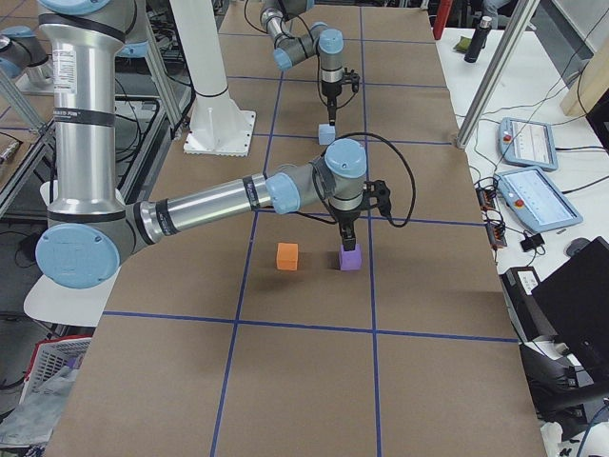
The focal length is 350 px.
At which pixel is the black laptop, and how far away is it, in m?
(575, 300), 0.867 m
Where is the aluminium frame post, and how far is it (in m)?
(521, 17), 1.019 m
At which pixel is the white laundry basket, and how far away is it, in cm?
(49, 356), 161.9 cm
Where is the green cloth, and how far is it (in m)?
(464, 42), 2.033 m
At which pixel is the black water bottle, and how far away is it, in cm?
(476, 45), 192.8 cm
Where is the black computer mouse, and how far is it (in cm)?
(575, 245), 126.9 cm
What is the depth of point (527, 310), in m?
1.08
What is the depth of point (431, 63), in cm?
178.9
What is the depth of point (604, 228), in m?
1.33
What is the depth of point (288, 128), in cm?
150.5
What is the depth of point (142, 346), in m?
0.98
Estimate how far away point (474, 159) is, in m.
1.54
